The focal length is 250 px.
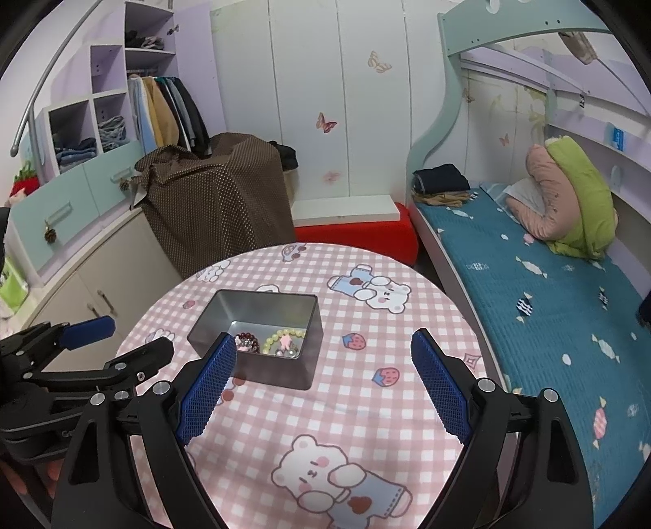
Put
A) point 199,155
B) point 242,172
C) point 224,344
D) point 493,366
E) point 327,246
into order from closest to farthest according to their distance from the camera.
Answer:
1. point 224,344
2. point 327,246
3. point 493,366
4. point 242,172
5. point 199,155

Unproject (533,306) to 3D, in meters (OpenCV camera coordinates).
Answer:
(0.734, 0.125, 0.633)

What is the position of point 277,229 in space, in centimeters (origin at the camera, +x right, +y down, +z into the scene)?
(-20.8, -19.6, 118.6)

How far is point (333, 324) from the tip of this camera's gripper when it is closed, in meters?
0.23

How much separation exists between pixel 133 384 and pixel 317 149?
1.58 metres

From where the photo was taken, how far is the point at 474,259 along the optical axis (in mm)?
879

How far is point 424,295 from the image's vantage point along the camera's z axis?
1.226 ft

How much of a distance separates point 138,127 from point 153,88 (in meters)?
0.23

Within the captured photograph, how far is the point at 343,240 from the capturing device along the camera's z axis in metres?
1.41

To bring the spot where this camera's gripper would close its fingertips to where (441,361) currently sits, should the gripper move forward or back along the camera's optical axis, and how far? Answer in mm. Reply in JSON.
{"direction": "back", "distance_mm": 45}

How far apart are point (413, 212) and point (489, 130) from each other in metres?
0.83

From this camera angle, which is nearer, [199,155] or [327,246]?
[327,246]

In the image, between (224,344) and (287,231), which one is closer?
(224,344)

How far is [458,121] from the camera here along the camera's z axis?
3.977 ft

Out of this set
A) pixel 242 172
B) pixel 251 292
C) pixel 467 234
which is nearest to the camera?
pixel 251 292

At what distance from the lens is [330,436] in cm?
22.1

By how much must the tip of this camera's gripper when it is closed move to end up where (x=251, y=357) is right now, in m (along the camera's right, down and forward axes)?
(-0.073, 0.054, 0.115)

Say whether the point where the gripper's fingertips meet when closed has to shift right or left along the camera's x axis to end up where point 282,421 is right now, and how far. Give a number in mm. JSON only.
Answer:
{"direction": "left", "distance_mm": 44}

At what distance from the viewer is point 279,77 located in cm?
116.3

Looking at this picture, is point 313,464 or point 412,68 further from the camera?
point 412,68

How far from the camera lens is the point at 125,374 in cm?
8.9

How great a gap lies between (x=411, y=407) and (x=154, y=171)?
45.87 inches

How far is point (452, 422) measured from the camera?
0.07 m

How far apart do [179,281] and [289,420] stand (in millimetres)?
1125

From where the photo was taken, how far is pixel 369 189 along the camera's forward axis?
5.199 ft

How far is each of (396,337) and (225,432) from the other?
0.25m

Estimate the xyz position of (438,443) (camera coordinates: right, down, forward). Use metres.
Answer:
(0.121, 0.178, 0.192)
